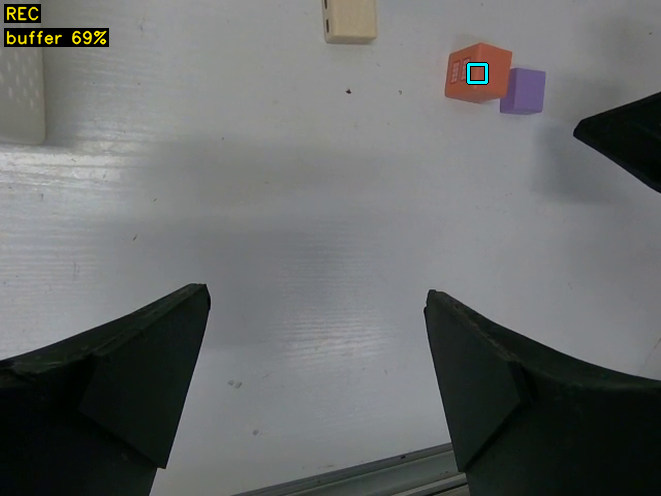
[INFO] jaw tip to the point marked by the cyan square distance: 20 cm
